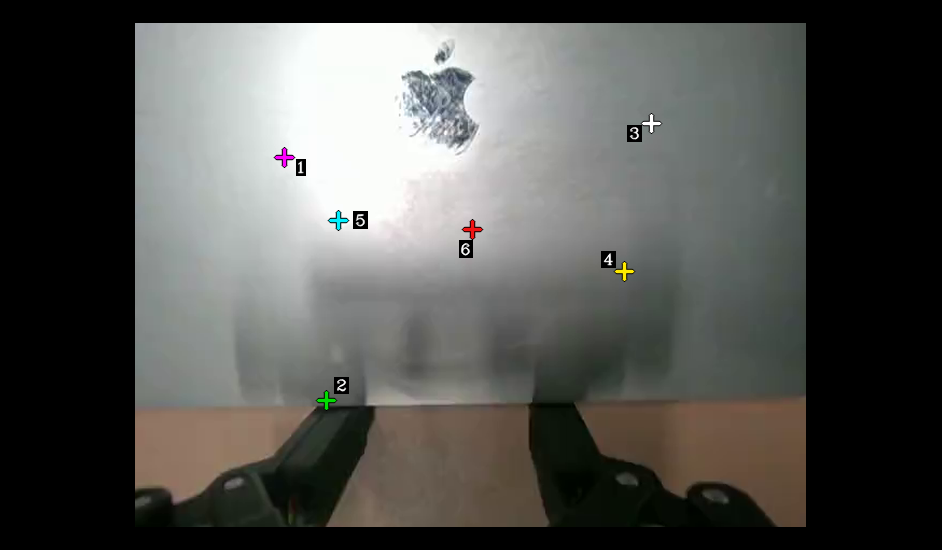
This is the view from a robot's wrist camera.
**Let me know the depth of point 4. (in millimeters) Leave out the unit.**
130

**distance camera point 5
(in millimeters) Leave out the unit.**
127

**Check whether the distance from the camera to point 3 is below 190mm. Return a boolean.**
True

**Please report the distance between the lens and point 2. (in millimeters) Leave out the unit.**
140

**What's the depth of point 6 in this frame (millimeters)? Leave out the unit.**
127

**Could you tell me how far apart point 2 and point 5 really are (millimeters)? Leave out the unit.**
61

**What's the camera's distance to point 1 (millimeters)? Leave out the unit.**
124

